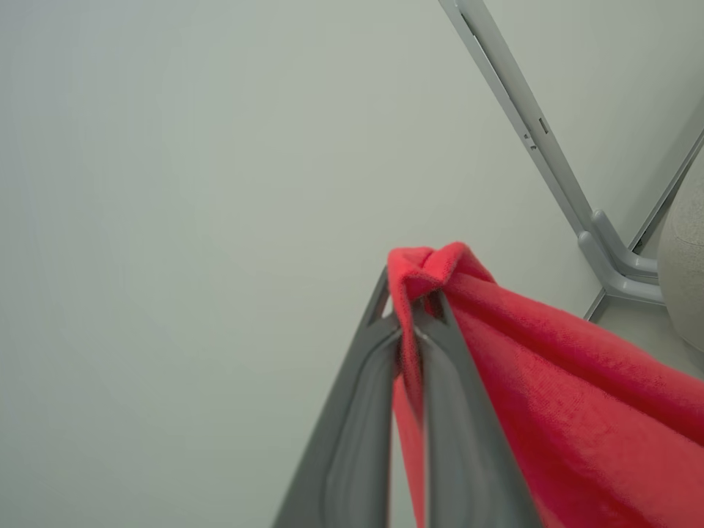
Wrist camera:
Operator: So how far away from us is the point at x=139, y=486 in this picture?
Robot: about 45.4cm
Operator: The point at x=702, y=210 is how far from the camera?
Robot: about 42.3cm
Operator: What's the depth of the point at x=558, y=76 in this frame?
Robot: about 64.7cm
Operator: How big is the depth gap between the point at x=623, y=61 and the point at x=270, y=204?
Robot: about 25.0cm
